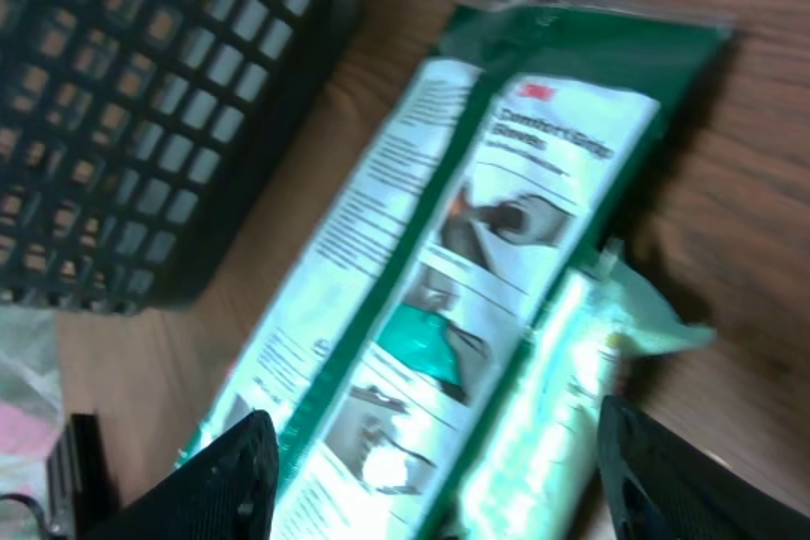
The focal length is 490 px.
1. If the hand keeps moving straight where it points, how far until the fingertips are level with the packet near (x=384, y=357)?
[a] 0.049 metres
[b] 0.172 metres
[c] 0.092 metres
[c]
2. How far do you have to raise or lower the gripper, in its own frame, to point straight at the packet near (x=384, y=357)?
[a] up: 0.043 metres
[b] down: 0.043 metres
[b]
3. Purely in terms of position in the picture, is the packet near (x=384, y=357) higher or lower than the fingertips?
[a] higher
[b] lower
[a]
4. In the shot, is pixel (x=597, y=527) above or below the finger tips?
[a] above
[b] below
[b]
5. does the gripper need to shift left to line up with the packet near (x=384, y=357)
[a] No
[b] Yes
[b]
